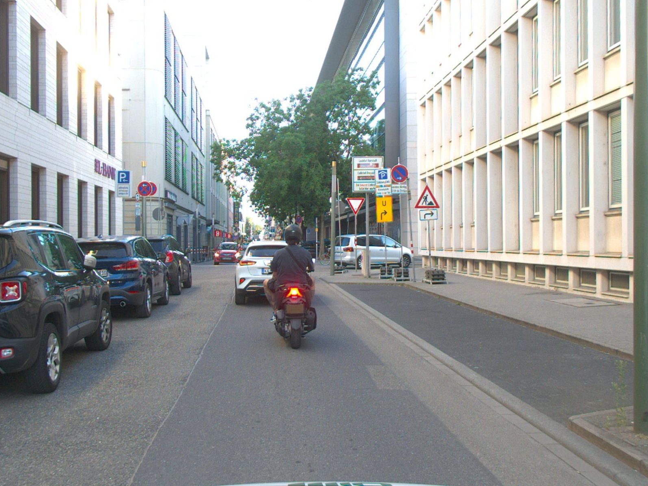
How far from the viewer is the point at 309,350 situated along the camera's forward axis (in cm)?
923

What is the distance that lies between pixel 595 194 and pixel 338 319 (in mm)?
6251

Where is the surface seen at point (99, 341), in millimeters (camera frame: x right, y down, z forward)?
(-3074, 1289, 8902)

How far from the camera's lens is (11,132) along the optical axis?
1713 centimetres

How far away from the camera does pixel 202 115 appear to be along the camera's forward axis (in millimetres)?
73158

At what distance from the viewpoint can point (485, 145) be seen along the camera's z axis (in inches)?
867

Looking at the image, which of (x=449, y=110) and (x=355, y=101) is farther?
(x=355, y=101)

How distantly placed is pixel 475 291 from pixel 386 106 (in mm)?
34935

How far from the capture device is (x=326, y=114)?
4299cm

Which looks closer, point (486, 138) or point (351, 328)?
point (351, 328)

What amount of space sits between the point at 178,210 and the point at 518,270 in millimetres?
36393

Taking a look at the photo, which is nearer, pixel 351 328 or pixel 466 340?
pixel 466 340

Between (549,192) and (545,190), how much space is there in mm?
185

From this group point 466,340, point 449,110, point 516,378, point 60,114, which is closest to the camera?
point 516,378

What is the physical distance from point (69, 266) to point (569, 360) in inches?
247

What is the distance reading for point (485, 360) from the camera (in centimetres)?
845

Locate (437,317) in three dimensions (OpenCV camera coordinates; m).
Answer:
(2.23, 1.39, 12.94)

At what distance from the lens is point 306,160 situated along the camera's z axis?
4188 centimetres

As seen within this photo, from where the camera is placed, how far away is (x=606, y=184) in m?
14.3

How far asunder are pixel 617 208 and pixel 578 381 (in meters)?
7.99

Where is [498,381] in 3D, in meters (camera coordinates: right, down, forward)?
(1.90, 1.44, 7.22)

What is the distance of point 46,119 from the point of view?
19919 mm

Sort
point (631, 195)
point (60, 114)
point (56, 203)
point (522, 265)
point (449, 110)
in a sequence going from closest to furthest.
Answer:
point (631, 195)
point (522, 265)
point (56, 203)
point (60, 114)
point (449, 110)
